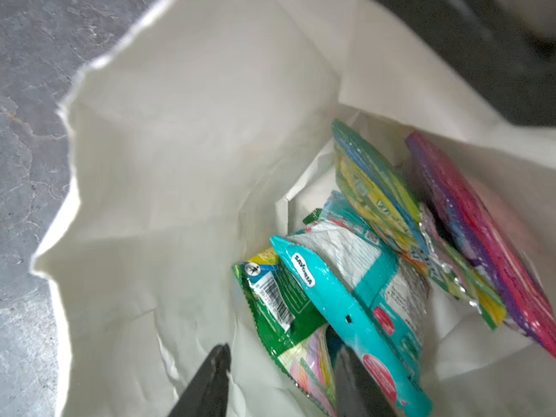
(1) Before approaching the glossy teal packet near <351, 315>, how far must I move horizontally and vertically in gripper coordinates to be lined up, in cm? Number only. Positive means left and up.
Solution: (-4.0, -5.6)
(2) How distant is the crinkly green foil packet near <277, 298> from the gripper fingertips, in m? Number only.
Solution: 0.101
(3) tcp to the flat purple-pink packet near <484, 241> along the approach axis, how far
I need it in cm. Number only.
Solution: 5.4
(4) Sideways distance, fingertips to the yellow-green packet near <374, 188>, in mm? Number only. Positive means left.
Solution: -50
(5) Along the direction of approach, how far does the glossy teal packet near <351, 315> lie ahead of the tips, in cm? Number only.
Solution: 6.8
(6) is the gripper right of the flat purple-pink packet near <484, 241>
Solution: No
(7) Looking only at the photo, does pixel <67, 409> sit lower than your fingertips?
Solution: Yes
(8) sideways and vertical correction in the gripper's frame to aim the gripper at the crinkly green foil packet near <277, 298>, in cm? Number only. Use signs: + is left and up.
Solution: (0.7, -5.7)
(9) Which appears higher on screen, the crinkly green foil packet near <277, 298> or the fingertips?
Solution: The crinkly green foil packet near <277, 298>
